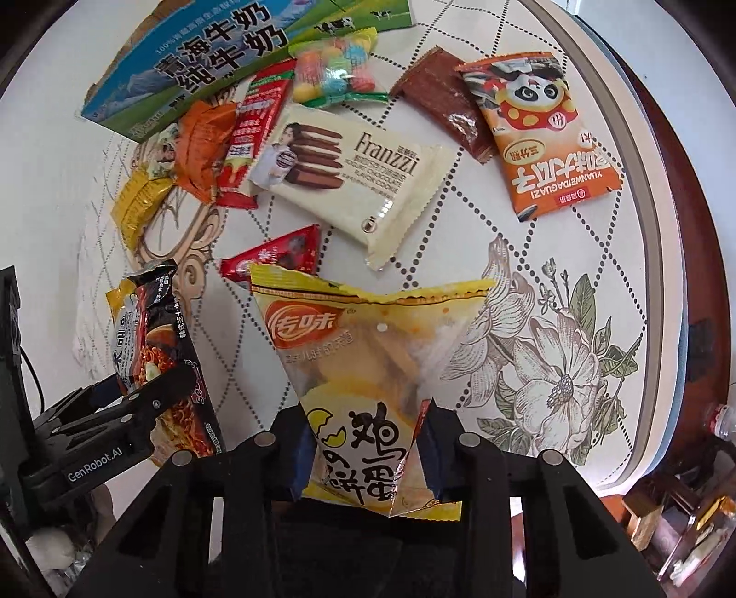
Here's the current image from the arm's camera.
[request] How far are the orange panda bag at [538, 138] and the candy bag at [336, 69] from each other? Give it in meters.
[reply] 0.143 m.
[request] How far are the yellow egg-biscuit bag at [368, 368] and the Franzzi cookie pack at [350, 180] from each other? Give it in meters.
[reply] 0.102 m.
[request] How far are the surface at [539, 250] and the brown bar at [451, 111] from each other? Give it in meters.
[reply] 0.101 m.
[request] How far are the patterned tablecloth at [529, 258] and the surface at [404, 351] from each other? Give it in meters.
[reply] 0.106 m.
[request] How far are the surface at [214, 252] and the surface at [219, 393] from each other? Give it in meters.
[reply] 0.115 m.
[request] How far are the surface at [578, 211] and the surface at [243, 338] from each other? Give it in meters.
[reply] 0.246 m.
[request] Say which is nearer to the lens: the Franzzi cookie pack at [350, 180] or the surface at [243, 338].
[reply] The Franzzi cookie pack at [350, 180].
